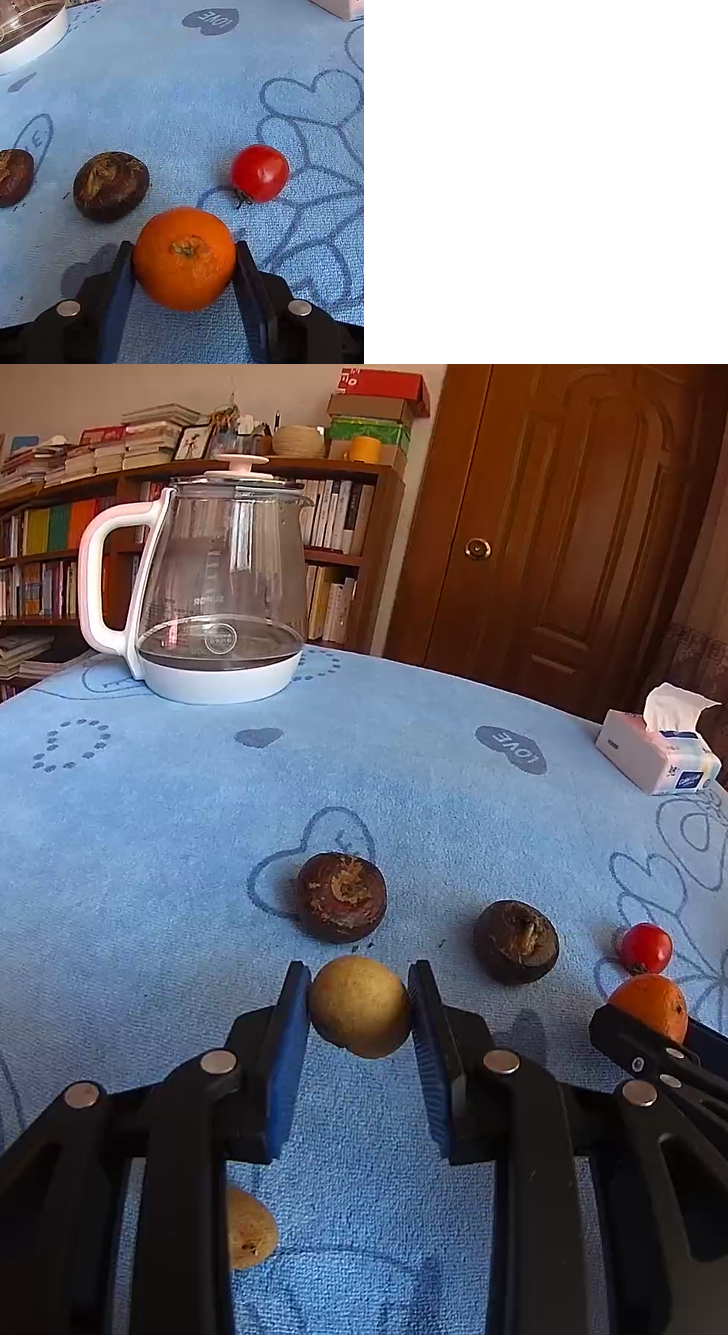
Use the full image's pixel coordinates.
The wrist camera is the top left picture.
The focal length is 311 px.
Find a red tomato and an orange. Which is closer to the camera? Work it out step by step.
Red tomato: pixel (258, 172), depth ≈ 13.8 cm
Orange: pixel (185, 258), depth ≈ 9.9 cm
Compare the depths: 9.9 < 13.8
Closer: orange
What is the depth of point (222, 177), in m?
0.17
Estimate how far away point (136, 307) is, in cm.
12.9
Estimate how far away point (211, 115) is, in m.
0.20
